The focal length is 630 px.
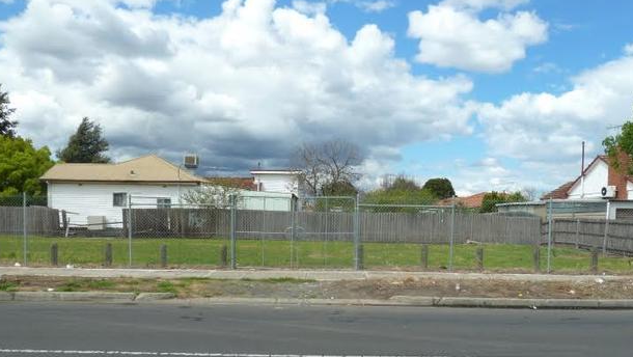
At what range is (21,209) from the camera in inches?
1244

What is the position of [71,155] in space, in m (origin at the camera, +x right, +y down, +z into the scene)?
(-30.31, -2.88, 78.02)

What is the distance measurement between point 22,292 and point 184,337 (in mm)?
5632

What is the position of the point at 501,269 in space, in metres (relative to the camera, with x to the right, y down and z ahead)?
(5.04, 2.47, 17.28)

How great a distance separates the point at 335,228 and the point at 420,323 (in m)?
19.5

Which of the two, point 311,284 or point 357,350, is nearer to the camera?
point 357,350

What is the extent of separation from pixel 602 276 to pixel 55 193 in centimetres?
3544

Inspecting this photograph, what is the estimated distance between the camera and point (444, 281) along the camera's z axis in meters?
13.7

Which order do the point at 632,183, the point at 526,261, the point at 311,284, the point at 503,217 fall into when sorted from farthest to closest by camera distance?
the point at 632,183 > the point at 503,217 > the point at 526,261 > the point at 311,284

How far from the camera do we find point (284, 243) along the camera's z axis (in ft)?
92.2

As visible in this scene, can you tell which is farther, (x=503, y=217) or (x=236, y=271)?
(x=503, y=217)

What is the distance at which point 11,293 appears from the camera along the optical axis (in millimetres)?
12300

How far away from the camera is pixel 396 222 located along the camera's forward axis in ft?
101

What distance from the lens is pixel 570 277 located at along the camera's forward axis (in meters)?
15.6

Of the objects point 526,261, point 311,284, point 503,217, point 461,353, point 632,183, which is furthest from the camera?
point 632,183

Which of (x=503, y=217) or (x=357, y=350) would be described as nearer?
(x=357, y=350)

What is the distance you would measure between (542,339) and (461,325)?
143 centimetres

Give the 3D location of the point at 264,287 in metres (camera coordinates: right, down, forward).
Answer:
(-1.09, 2.28, 13.19)

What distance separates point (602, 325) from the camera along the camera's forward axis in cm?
1014

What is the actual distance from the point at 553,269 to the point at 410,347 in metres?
11.1

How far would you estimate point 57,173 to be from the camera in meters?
42.2

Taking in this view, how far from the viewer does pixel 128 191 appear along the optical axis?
41.7 metres

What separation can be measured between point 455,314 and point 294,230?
6.97 metres
